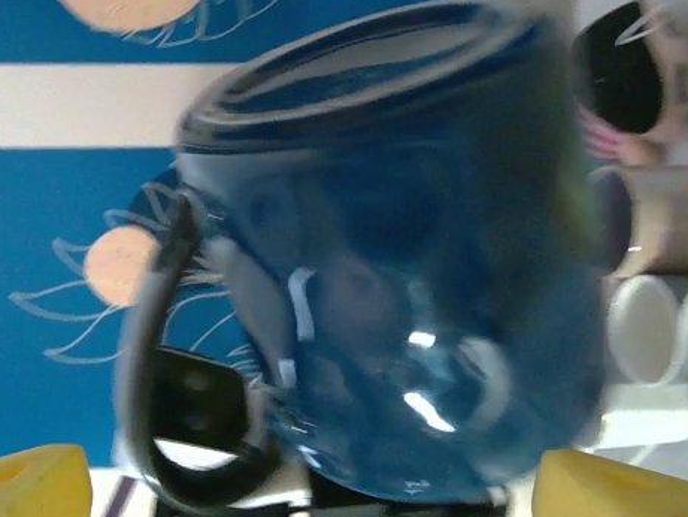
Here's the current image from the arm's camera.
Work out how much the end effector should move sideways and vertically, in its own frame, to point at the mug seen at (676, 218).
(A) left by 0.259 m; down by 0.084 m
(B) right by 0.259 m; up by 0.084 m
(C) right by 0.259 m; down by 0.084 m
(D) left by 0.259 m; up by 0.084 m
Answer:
(C)
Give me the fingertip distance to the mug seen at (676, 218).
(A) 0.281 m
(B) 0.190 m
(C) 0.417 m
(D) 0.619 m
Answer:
(C)
